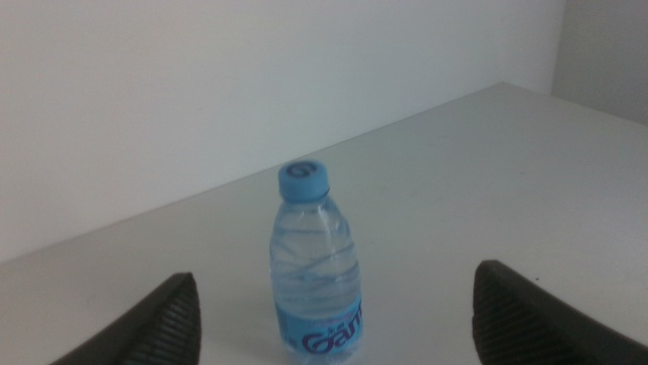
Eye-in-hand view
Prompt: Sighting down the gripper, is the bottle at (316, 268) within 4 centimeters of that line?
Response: no

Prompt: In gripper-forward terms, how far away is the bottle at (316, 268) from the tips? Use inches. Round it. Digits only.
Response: 6

